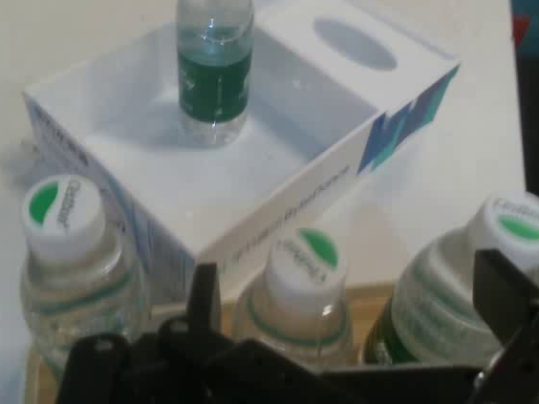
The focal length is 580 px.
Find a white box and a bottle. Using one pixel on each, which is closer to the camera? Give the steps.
White box: at (348, 81), depth ≈ 46.7 cm
Bottle: at (214, 3), depth ≈ 41.0 cm
Depths: 41.0 < 46.7
Answer: bottle
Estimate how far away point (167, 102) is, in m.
0.542
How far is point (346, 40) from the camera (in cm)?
51.5
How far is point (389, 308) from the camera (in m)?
0.315
